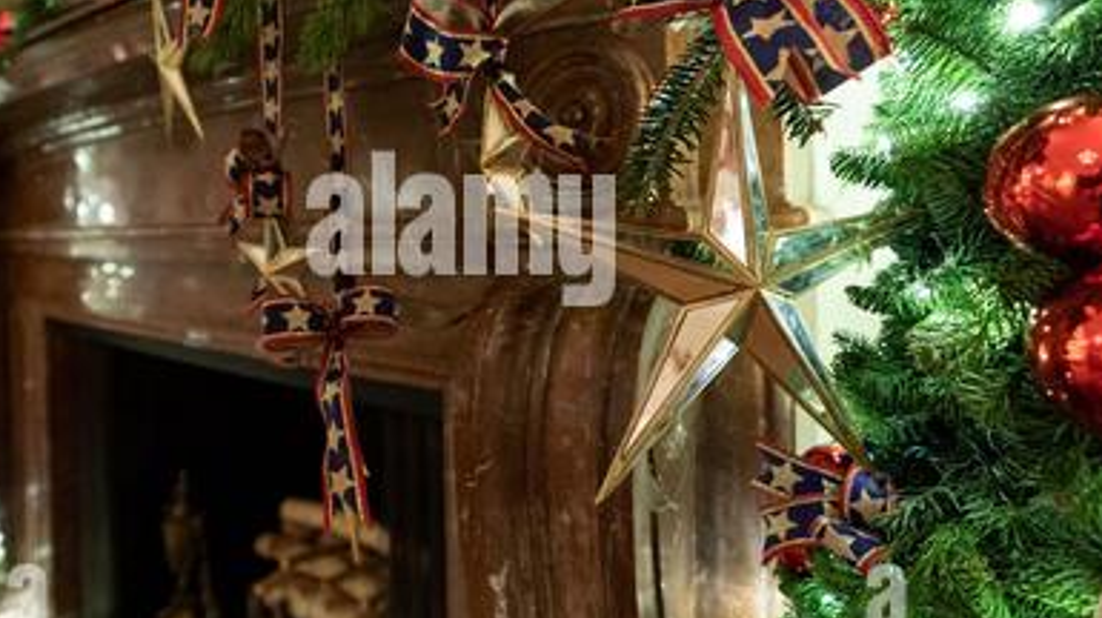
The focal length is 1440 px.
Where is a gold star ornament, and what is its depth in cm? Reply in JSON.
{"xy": [734, 290], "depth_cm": 98.9}
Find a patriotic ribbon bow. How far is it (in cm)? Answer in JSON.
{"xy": [488, 27], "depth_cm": 109.1}
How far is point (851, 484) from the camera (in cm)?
104.1
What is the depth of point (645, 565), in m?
1.196
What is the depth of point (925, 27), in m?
0.997
